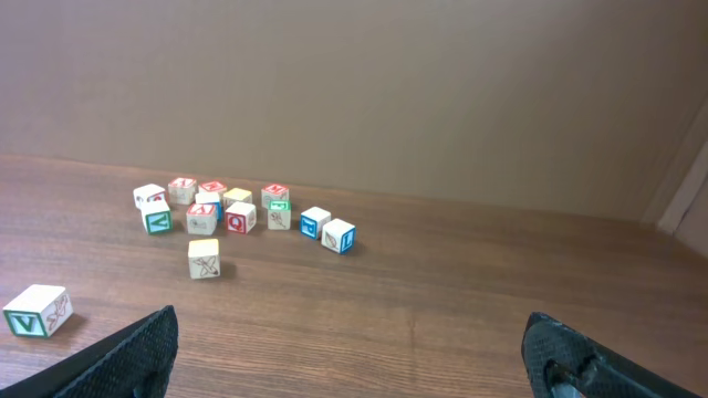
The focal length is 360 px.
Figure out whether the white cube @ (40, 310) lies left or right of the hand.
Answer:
left
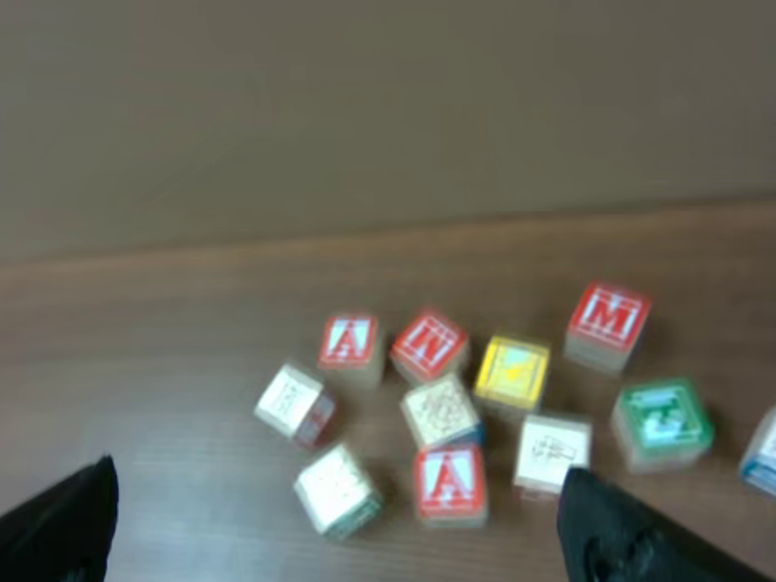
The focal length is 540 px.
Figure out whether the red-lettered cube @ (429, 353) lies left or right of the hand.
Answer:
right
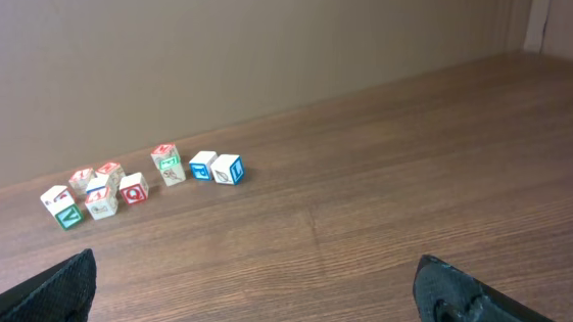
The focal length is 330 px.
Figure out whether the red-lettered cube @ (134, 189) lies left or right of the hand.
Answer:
left
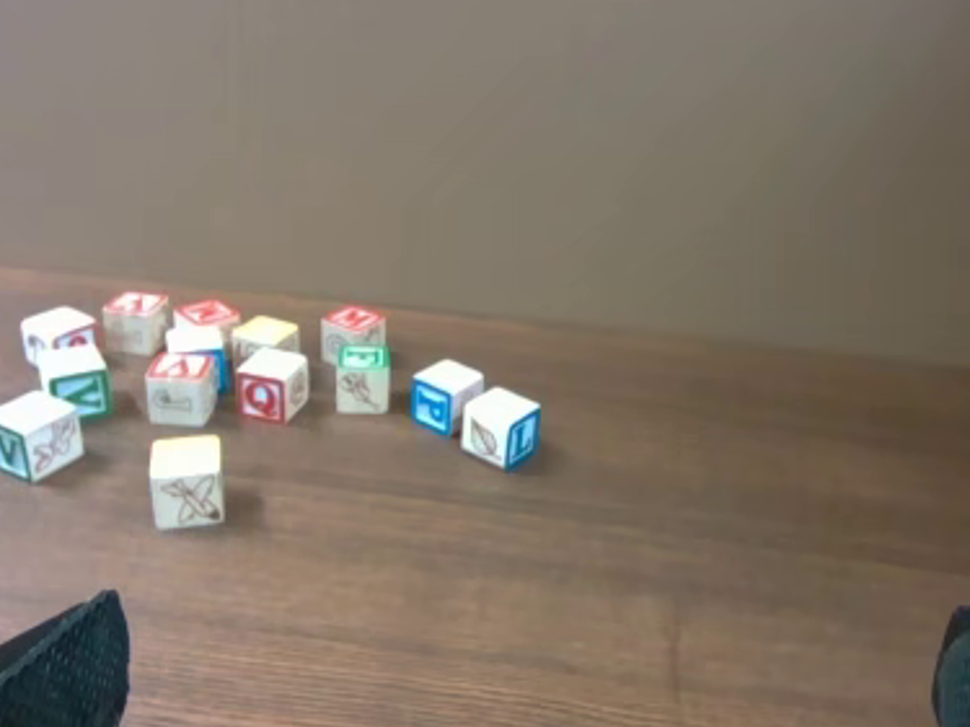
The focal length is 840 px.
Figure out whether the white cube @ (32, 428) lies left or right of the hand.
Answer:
left
